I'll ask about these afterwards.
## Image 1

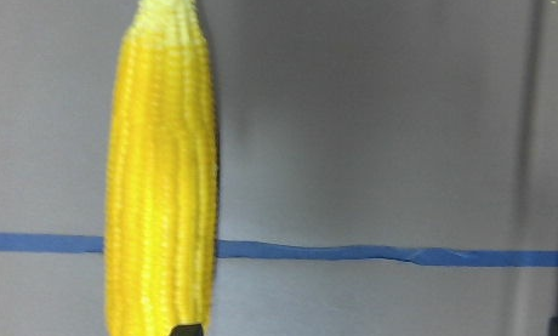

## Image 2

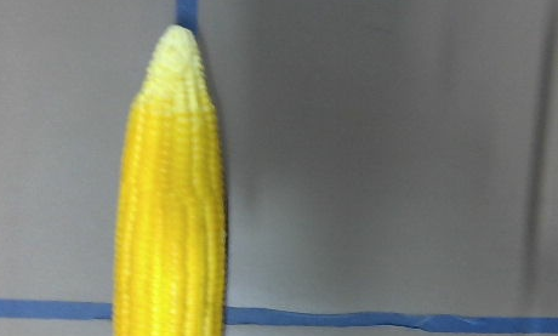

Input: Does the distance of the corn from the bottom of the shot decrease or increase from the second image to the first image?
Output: increase
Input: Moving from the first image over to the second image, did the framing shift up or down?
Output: up
